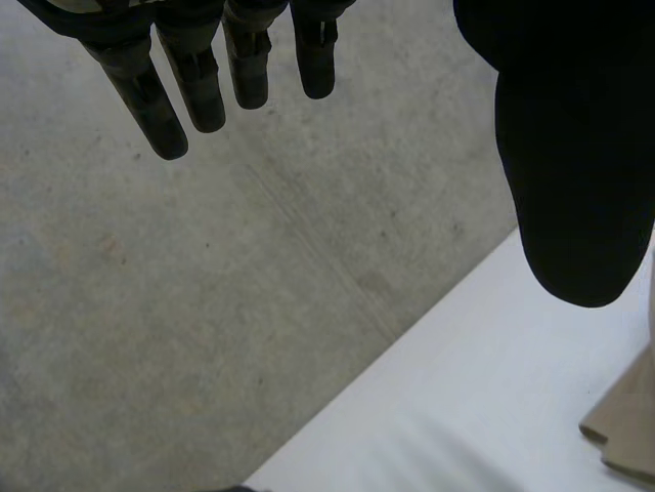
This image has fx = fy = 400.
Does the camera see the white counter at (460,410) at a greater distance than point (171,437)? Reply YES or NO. NO.
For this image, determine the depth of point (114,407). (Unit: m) Roughly 0.586 m from the viewpoint.
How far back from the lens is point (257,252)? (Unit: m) Around 0.640 m.
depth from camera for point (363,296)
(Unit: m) Somewhere near 0.672 m.
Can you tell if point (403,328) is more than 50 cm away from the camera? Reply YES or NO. YES.
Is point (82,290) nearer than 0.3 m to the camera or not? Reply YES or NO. NO.
